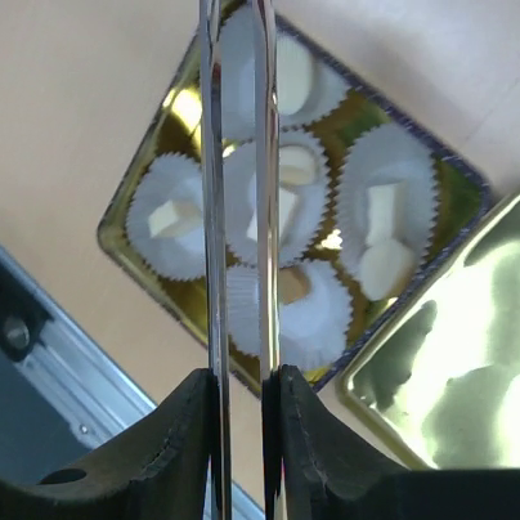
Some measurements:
the tweezers left/right from fingers (mm; positive means right) = -8
lateral correction for the paper cup at <175, 176> = left
